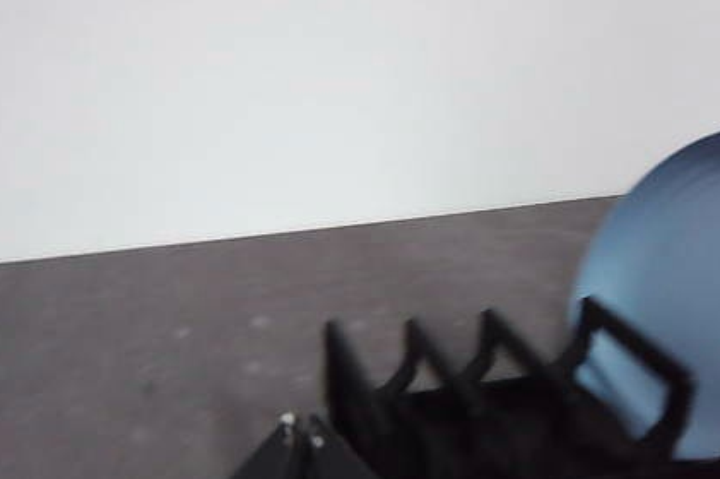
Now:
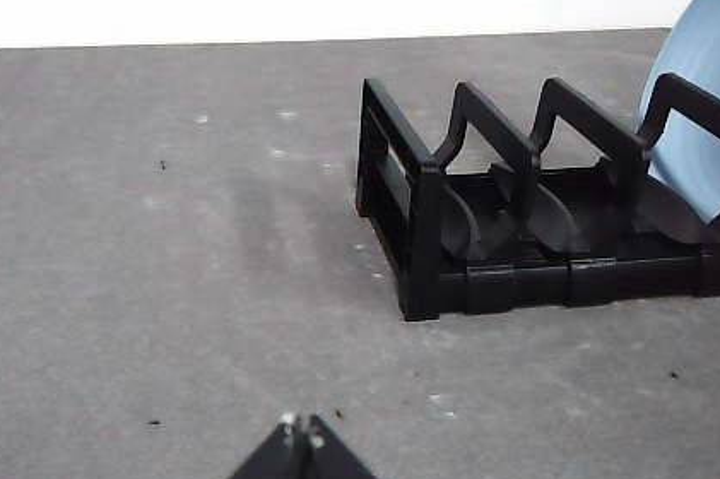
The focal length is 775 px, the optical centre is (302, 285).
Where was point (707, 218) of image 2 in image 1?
[637, 435]
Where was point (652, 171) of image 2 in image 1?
[588, 382]
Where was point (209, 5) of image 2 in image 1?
[184, 210]
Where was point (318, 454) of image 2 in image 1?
on the gripper
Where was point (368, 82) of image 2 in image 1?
[329, 323]
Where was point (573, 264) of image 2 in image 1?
out of view
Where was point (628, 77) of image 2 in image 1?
[566, 257]
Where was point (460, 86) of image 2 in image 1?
[408, 322]
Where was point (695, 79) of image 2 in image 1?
[616, 298]
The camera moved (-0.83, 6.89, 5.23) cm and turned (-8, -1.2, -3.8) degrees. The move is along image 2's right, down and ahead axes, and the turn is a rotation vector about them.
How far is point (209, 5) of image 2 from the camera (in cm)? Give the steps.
In image 1: (184, 210)
Lens distortion: small
Without the rotation = (184, 210) rotated by (8, 1.2, 3.8) degrees = (207, 92)
Shift in y = 92 - 5 = 87 px
Pixels from centre = 92 - 285 = -193 px
Depth = (focal length × move down - pixels from centre × move ahead) / shift = (775 × 6.89 - (-193) × 5.23) / 87 = (5339.75 - (-1009.39)) / 87 = 6349.14 / 87 = 73.0 cm
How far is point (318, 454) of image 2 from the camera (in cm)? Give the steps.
In image 1: it moves with the camera, so can't triangulate
Estimated depth ≈ 11.3 cm
